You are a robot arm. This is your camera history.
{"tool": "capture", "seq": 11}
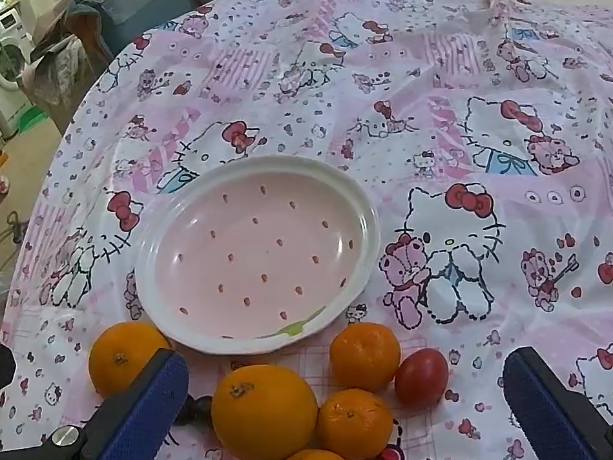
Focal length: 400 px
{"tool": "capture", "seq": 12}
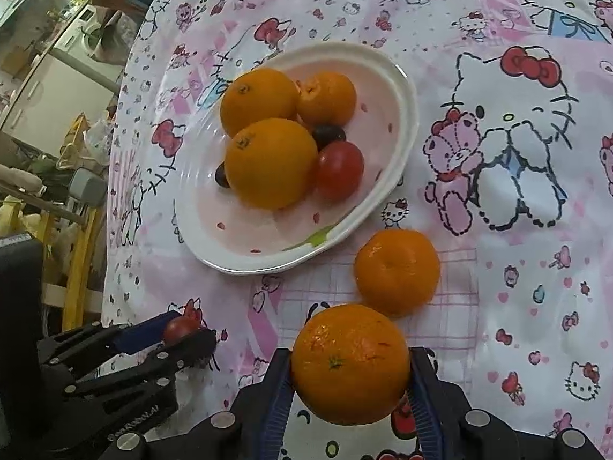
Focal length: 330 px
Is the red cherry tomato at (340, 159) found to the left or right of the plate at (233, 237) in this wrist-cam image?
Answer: Right
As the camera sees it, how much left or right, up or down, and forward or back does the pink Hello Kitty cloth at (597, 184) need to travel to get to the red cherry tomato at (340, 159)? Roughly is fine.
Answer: 6 inches to the left, 1 inch up and 2 inches forward
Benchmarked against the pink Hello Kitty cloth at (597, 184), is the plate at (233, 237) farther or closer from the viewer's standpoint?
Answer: Farther
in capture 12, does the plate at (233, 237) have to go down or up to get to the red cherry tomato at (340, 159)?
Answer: Up
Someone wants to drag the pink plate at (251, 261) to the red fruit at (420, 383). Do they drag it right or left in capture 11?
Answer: Right
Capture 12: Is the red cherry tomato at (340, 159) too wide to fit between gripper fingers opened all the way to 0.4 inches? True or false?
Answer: True
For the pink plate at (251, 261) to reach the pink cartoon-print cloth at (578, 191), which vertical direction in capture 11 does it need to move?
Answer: Up
